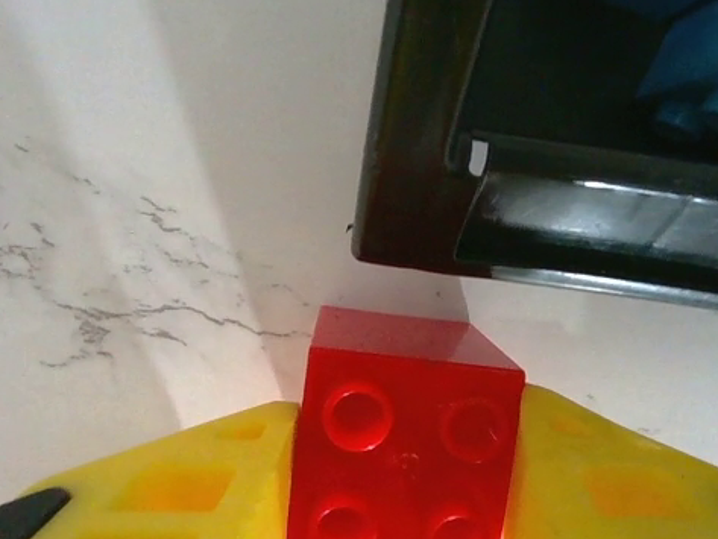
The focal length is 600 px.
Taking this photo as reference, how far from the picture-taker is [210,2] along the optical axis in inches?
4.52

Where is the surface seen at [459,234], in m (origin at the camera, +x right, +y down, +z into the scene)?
(0.014, -0.005, 0.085)

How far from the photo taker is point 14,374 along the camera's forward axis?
0.402ft

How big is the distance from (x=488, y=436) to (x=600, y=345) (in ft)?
0.171

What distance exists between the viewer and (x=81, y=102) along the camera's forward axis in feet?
0.383

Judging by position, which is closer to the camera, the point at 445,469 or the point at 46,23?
the point at 445,469

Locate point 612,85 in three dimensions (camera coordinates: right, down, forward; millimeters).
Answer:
(51, -37, 115)

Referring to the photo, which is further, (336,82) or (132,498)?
(336,82)

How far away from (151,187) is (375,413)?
0.067 m

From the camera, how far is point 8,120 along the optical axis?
0.384 feet

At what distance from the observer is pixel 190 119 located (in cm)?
11.7

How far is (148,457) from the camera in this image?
0.074 metres

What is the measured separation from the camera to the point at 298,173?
0.119 m

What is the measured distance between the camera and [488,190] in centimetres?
7.7

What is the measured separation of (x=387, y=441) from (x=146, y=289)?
6.3 centimetres
